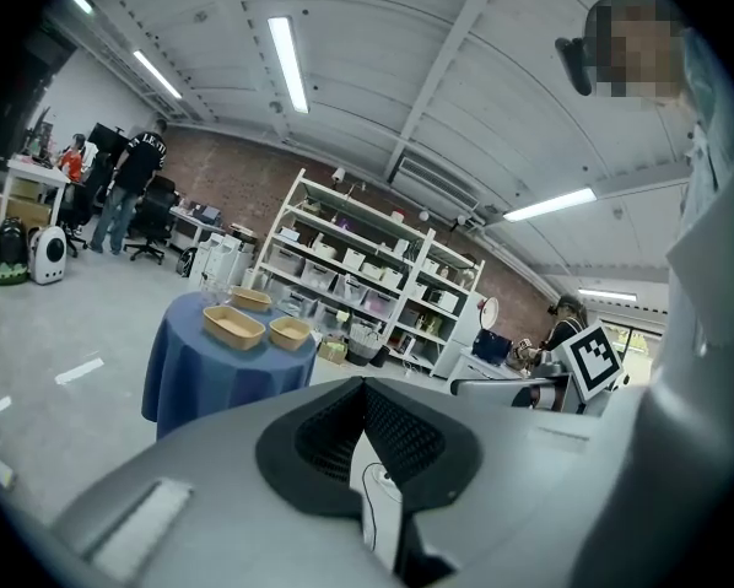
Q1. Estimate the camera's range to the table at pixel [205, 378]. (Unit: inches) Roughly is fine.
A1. 12 in.

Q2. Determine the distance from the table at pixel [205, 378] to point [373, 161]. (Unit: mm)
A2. About 3427 mm apart.

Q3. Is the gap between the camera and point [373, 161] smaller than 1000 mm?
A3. No.

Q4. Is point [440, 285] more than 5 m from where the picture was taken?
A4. No.

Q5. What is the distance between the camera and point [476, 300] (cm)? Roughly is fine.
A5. Looks like 271 cm.

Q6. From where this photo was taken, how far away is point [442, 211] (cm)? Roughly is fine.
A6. Roughly 288 cm.

